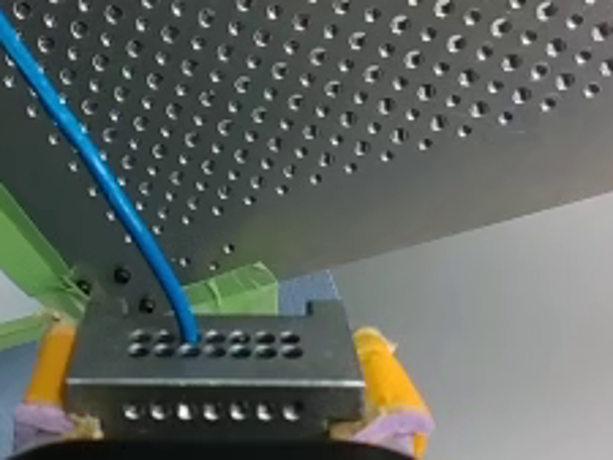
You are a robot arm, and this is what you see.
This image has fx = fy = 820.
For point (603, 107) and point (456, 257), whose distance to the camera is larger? point (456, 257)
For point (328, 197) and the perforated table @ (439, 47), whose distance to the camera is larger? point (328, 197)
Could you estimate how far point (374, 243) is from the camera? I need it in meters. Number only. 0.484
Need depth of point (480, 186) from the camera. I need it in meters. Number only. 0.454
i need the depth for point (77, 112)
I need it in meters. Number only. 0.422
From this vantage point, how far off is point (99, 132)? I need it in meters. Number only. 0.430
